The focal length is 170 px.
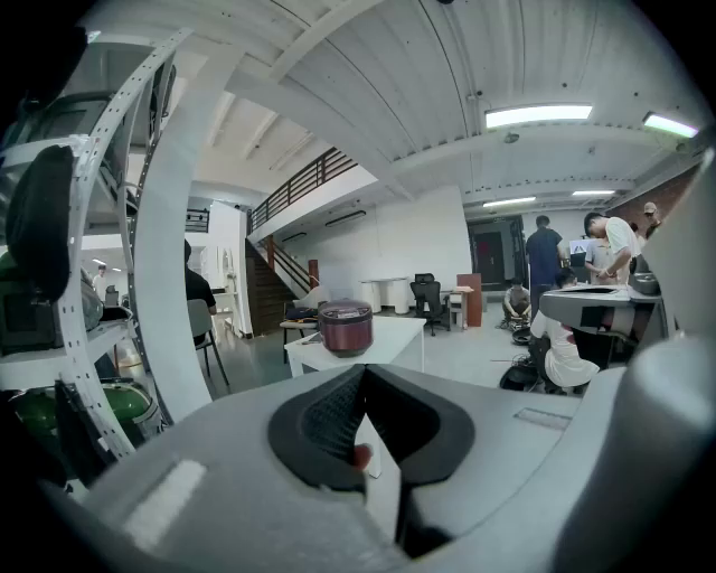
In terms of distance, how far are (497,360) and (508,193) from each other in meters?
3.574

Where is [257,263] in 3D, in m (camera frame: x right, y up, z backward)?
(-2.951, 0.524, -4.400)

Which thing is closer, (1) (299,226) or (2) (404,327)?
(2) (404,327)

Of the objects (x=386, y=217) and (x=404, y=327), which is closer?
(x=404, y=327)

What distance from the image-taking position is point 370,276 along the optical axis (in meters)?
4.107

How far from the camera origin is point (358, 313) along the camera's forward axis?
2.251 ft

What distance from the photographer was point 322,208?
3.343m

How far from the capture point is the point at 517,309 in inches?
93.33

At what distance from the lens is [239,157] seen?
4.591 meters

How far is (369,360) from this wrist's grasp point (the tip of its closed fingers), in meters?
0.640

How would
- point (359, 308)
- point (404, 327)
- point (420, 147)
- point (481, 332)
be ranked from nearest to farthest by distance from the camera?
point (359, 308) → point (404, 327) → point (420, 147) → point (481, 332)

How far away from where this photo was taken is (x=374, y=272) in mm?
4041

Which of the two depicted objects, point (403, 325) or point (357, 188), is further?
point (357, 188)

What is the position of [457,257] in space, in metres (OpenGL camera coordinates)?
(1.890, 0.468, -3.036)

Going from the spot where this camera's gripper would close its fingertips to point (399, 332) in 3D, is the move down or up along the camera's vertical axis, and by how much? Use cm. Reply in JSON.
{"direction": "down", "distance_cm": 26.0}

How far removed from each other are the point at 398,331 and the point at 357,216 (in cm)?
321.4

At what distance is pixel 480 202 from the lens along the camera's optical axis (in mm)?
3274

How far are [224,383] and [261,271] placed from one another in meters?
3.528

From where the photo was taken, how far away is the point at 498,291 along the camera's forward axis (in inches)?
170.99

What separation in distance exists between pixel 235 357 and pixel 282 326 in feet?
3.274

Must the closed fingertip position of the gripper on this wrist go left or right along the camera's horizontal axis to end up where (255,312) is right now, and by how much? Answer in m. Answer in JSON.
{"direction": "left", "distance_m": 1.738}

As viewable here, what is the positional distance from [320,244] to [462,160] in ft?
13.319

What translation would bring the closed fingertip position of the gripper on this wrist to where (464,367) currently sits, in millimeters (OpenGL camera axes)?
(1171, -922, -1504)

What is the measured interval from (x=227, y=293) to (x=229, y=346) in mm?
823

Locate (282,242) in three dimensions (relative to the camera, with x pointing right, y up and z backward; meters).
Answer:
(-2.693, 1.364, -5.435)

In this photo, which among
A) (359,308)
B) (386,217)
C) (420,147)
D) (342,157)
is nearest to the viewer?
(359,308)

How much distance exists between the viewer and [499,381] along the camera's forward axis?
1226mm
